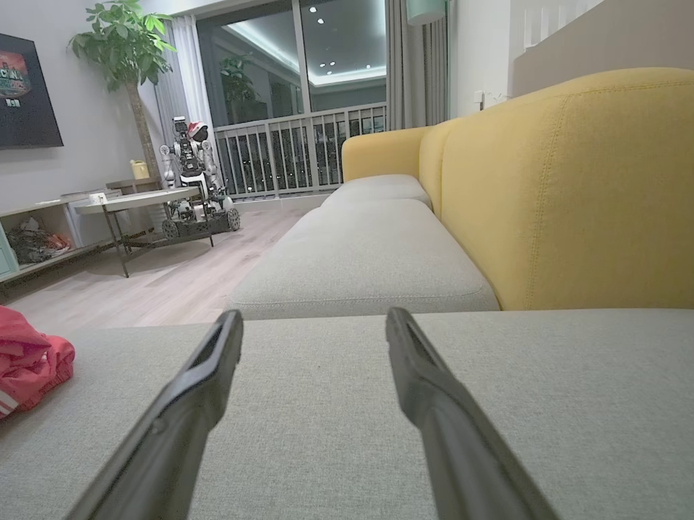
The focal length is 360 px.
[request] How far from the camera would you say the spot at pixel [210, 222] is, in m? Digits only.
[reply] 2.96
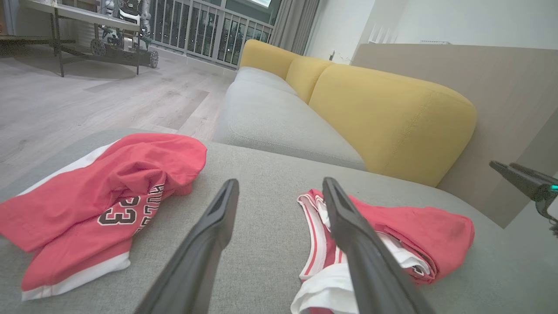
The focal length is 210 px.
[request] How far from the camera would you say the spot at pixel [92, 160] is, in m? Digits only.
[reply] 0.30
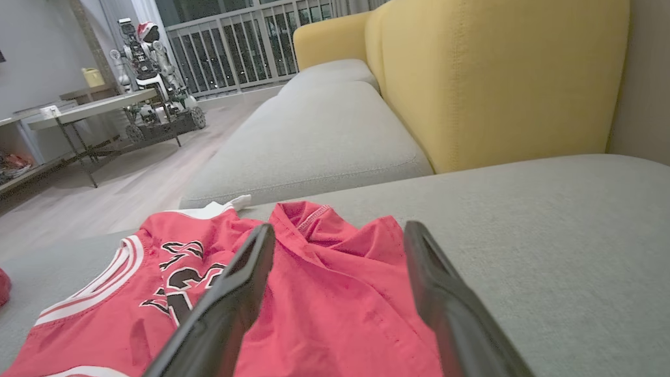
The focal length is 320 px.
[request] How far from the camera would you say the spot at pixel [469, 146] is, in m? Digits only.
[reply] 0.60
